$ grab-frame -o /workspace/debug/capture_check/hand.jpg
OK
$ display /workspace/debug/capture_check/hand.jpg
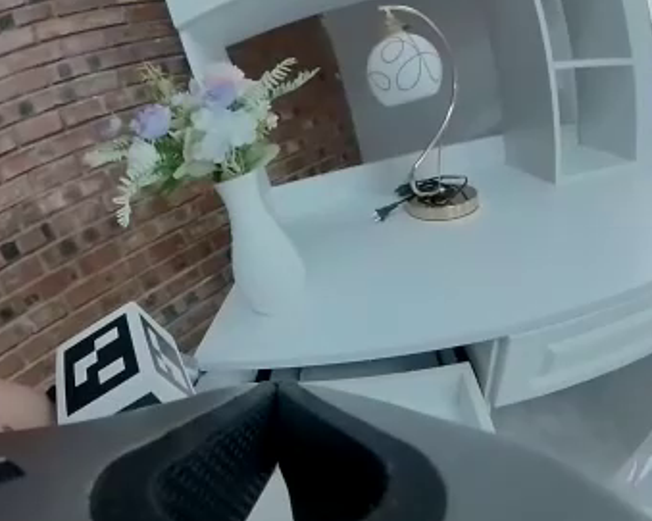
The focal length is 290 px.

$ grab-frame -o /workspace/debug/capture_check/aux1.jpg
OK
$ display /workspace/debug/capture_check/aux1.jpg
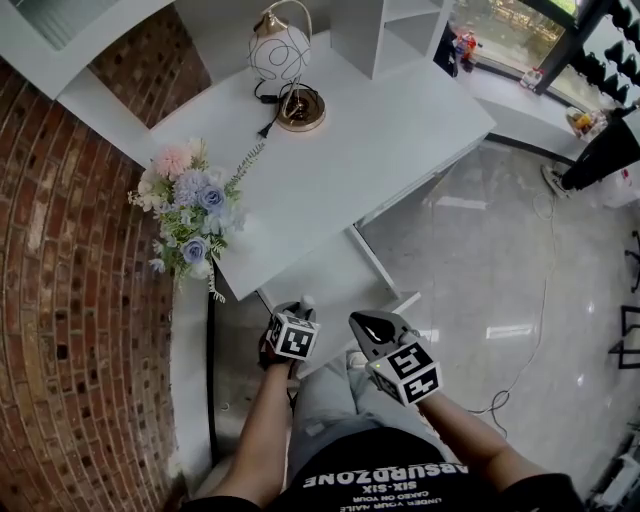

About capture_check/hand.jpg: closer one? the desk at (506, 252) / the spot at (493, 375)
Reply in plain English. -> Out of the desk at (506, 252) and the spot at (493, 375), closest to the camera is the spot at (493, 375).
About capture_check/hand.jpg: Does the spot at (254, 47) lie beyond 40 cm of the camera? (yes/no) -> Yes
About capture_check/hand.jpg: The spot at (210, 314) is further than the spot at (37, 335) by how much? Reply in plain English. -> The depth of the spot at (210, 314) minus the depth of the spot at (37, 335) comes out to 39.1 cm.
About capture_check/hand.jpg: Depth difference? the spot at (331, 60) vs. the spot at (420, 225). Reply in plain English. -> Relative to the spot at (420, 225), the spot at (331, 60) is further back by 55.5 cm.
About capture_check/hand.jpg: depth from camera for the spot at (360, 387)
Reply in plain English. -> The z-distance from the camera to the spot at (360, 387) is 43.2 cm.
